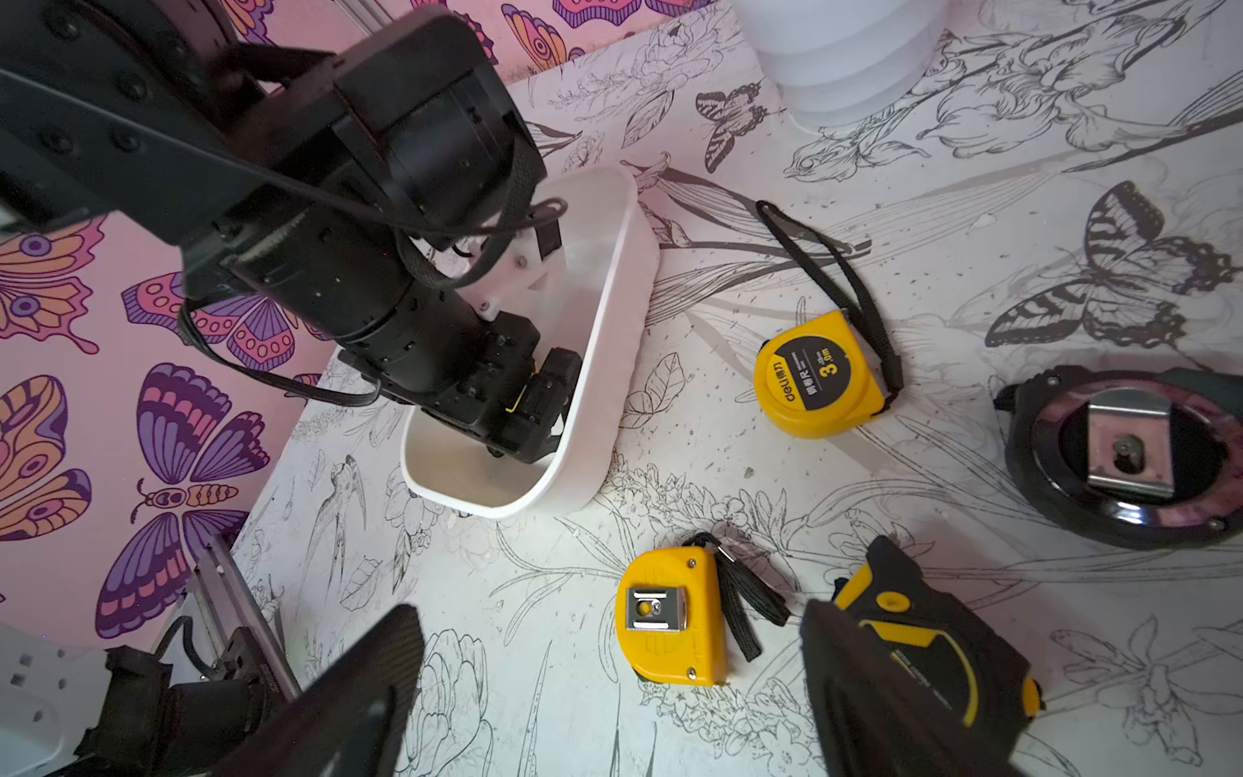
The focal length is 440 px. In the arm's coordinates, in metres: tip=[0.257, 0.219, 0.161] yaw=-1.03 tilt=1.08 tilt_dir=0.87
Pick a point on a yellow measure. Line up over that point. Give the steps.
Yellow measure: pixel (817, 390)
Spot straight below the gripper: (783, 644)
Gap right in the image ≈ 0.044 m
Gap up in the image ≈ 0.102 m
Image right, in the arm's axes = (cos(yaw), sin(yaw)) = (cos(-1.03), sin(-1.03)) = (0.515, -0.857)
Image up, in the arm's axes = (-sin(yaw), cos(yaw)) = (0.857, 0.515)
Move = gap right · image right + gap up · image up = 0.044 · (0.515, -0.857) + 0.102 · (0.857, 0.515) = (0.110, 0.015) m
Goal = tip + move = (0.257, 0.219) + (0.110, 0.015) = (0.367, 0.234) m
Length of the move = √(0.110² + 0.015²) = 0.111 m
Lined up before moving (within 0.02 m)? 0.111 ≥ 0.02, so no
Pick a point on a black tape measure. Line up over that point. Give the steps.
Black tape measure: pixel (934, 635)
Spot straight below the gripper: (783, 644)
Gap right in the image ≈ 0.061 m
Gap up in the image ≈ 0.001 m
Image right, in the arm's axes = (cos(yaw), sin(yaw)) = (cos(-1.03), sin(-1.03)) = (0.515, -0.857)
Image up, in the arm's axes = (-sin(yaw), cos(yaw)) = (0.857, 0.515)
Move = gap right · image right + gap up · image up = 0.061 · (0.515, -0.857) + 0.001 · (0.857, 0.515) = (0.032, -0.052) m
Goal = tip + move = (0.257, 0.219) + (0.032, -0.052) = (0.289, 0.167) m
Length of the move = √(0.032² + (-0.052)²) = 0.061 m
Lined up before moving (within 0.02 m)? 0.061 ≥ 0.02, so no
